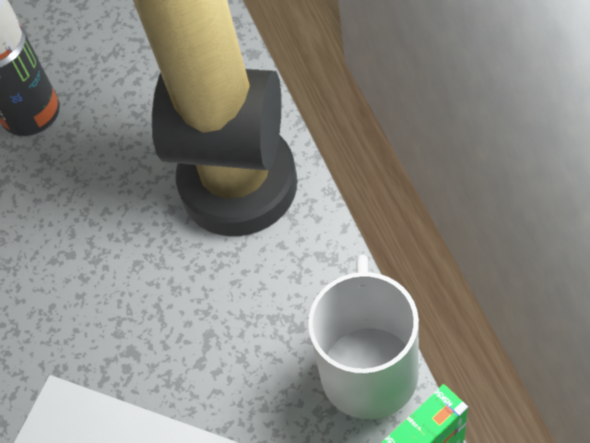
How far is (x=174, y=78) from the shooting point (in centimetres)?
84.7

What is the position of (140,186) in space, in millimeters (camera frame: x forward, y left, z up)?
(1067, 157, 35)

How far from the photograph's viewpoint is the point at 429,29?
57.76 inches

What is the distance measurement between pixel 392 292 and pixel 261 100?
0.649 feet

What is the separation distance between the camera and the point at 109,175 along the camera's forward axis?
3.537ft

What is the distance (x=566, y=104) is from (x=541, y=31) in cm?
8.1

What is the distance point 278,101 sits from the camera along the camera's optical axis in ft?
3.165

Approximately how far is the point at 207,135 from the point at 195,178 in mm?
119

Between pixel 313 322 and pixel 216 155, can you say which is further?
pixel 216 155

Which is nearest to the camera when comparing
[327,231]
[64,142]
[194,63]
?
[194,63]

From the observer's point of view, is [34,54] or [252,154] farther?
[34,54]

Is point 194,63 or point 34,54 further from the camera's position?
point 34,54

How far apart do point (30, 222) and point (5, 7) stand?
217 mm

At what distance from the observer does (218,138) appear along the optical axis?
90.9cm

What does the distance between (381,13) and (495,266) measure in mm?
444

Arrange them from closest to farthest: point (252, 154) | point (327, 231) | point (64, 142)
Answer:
point (252, 154), point (327, 231), point (64, 142)

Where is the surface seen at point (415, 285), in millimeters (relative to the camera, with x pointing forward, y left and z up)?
(1839, -211, -112)

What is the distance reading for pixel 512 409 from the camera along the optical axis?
5.607 ft

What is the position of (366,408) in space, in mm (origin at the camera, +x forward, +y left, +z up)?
(895, -61, -159)

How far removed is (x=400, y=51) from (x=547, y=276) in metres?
0.468

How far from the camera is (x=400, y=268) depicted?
73.18 inches

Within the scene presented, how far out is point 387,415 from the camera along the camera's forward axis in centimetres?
91.7

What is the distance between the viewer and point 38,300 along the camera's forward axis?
1.014 meters
